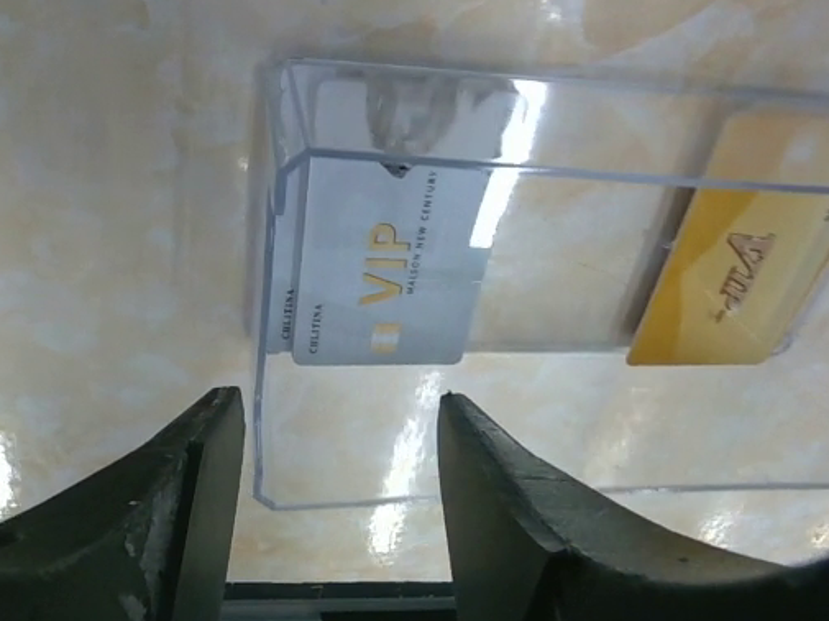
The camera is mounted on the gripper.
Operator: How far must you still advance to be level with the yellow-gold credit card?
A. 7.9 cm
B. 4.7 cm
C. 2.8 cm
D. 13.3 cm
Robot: A
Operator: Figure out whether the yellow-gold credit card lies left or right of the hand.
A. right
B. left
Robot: A
